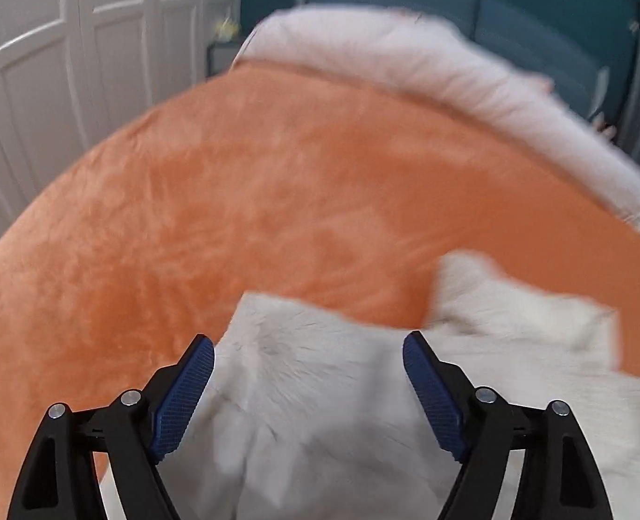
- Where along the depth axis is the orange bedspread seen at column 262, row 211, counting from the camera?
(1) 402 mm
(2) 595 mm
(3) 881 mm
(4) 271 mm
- (4) 271 mm
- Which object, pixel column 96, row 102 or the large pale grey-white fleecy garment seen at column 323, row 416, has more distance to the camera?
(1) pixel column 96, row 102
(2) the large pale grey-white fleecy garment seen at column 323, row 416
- (1) pixel column 96, row 102
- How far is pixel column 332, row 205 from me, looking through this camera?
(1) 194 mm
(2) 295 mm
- (2) 295 mm
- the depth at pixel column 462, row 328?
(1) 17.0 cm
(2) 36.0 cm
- (1) 17.0 cm
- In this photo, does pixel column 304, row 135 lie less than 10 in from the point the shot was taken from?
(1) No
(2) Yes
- (1) No
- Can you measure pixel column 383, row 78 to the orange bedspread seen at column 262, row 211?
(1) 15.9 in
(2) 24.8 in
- (2) 24.8 in
